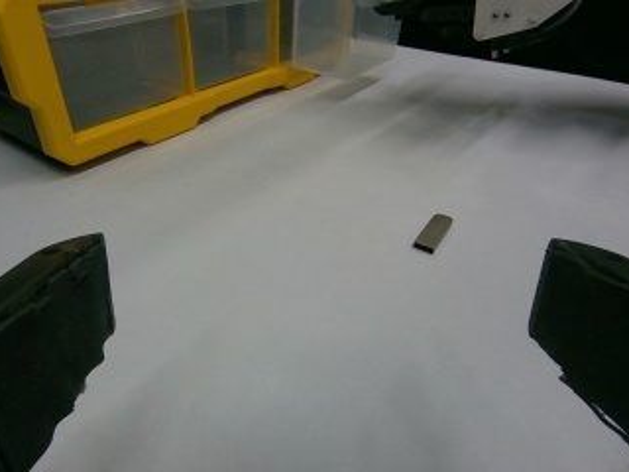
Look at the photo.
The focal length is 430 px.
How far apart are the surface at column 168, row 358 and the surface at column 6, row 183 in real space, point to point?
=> 0.205m
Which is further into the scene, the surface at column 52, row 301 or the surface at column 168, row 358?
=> the surface at column 168, row 358
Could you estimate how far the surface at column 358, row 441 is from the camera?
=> 0.155m
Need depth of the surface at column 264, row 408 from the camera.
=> 0.162m
